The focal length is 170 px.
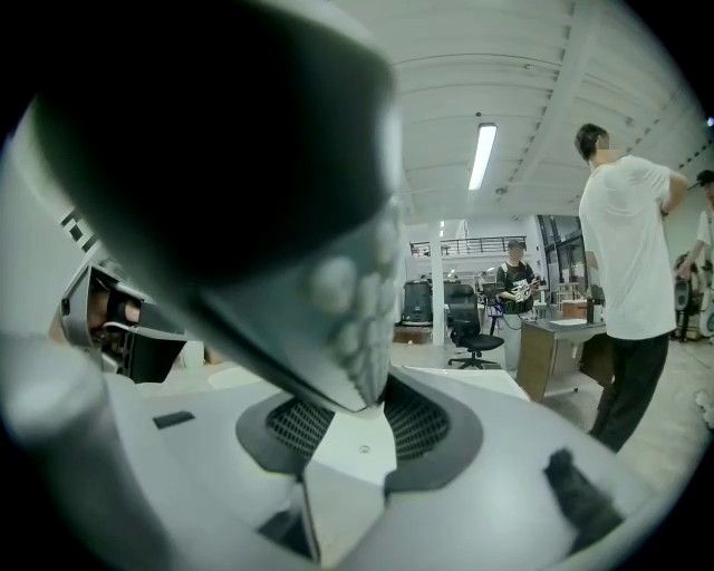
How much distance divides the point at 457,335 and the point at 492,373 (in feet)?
4.439

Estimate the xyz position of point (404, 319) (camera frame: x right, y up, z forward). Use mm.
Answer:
(1032, -822, 3805)

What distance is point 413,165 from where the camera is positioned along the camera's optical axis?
2.191 m

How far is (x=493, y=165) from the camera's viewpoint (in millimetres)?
1865

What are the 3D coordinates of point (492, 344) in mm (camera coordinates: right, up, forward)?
(1496, -676, 1556)

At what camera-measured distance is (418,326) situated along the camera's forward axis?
11.916 feet

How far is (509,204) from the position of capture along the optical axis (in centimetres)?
265.0

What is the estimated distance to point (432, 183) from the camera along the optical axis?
2591mm

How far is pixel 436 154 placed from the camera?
190.2 cm

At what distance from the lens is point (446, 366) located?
2.124 meters

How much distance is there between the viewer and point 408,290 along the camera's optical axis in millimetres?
3824

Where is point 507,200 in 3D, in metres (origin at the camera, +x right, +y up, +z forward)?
(3.048, 1.750, 2.610)

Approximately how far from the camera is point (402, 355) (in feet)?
8.976

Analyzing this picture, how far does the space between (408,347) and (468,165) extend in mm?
3349
